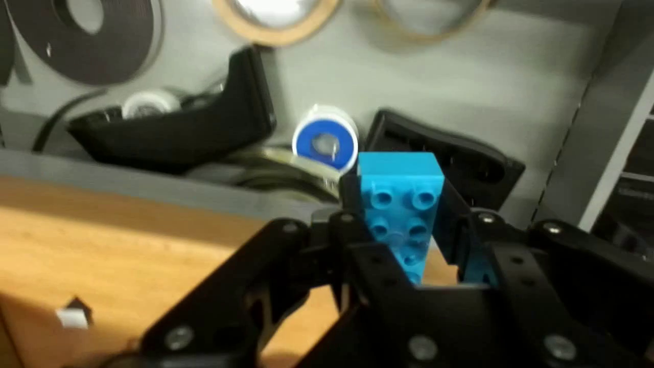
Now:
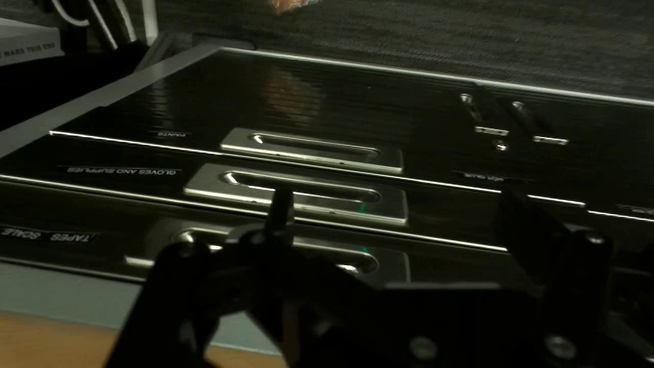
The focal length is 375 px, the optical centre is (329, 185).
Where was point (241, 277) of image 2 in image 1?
on the gripper
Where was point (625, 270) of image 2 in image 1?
on the gripper
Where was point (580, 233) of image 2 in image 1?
on the gripper
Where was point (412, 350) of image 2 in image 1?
on the gripper
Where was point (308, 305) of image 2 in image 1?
on the gripper
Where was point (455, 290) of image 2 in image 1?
on the gripper
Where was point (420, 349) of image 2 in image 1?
on the gripper
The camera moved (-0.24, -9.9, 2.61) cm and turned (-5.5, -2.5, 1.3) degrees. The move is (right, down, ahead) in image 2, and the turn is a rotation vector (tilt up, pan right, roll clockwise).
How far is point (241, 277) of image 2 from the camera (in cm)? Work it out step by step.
Match in image 1: it moves with the camera, so can't triangulate
Estimated depth: about 11.4 cm
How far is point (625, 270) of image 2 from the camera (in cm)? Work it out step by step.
Match in image 1: it moves with the camera, so can't triangulate
Estimated depth: about 11.3 cm
